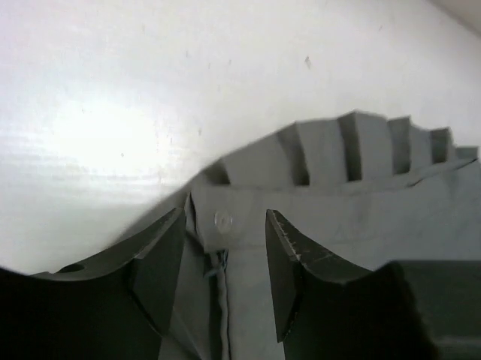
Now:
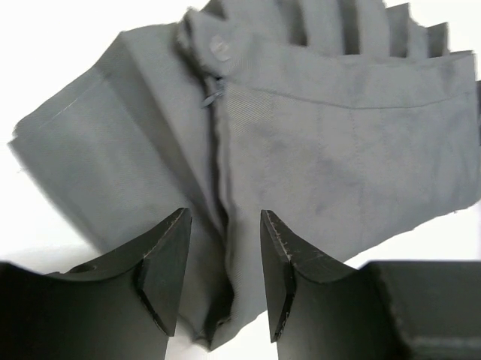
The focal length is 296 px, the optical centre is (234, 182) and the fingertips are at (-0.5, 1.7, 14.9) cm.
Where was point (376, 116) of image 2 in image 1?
[380, 244]
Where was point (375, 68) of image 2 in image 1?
[378, 192]
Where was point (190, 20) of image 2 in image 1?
[194, 201]
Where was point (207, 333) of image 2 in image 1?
out of view
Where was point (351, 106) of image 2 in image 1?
[354, 239]
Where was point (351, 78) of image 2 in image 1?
[354, 208]
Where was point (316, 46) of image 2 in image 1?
[318, 183]
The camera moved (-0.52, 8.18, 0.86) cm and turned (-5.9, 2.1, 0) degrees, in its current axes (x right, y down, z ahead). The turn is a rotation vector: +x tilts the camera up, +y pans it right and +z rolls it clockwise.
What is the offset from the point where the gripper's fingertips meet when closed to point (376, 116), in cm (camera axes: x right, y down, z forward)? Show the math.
Same point in image 1: (380, 244)
Lens distortion: small
Without the rotation = (380, 244) rotated by (5.9, -2.1, 0) degrees = (365, 212)
Disparity in y = 212 − 116 = 96 px
Pixels from centre = 212 − 182 = 30 px
Depth = (focal length × move down − pixels from centre × move ahead) / disparity = (296 × 8.18 − 30 × 0.86) / 96 = (2421.28 − 25.8) / 96 = 2395.48 / 96 = 25.0 cm
Right of the camera = (x − centre x) × depth / focal length = (376 − 234) × 25.0 / 296 = 12.0 cm
Down from the camera = (y − centre y) × depth / focal length = (116 − 182) × 25.0 / 296 = -5.6 cm
From the fingertips = (right, down, depth) − fingertips = (12.0, -5.6, 25.0) − (-0.5, 1.7, 14.9) = (12.5, -7.3, 10.1) cm
Would the fingertips close on that exact spot? no
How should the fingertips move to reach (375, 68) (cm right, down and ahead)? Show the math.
Same point in image 1: (378, 192)
Lens distortion: small
Without the rotation = (378, 192) rotated by (5.9, -2.1, 0) degrees = (365, 162)
Disparity in y = 162 − 68 = 94 px
Pixels from centre = 162 − 182 = -20 px
Depth = (focal length × move down − pixels from centre × move ahead) / disparity = (296 × 8.18 − (-20) × 0.86) / 94 = (2421.28 − (-17.2)) / 94 = 2438.48 / 94 = 25.9 cm
Right of the camera = (x − centre x) × depth / focal length = (375 − 234) × 25.9 / 296 = 12.3 cm
Down from the camera = (y − centre y) × depth / focal length = (68 − 182) × 25.9 / 296 = -10.0 cm
From the fingertips = (right, down, depth) − fingertips = (12.3, -10.0, 25.9) − (-0.5, 1.7, 14.9) = (12.8, -11.7, 11.0) cm
Would the fingertips close on that exact spot? no
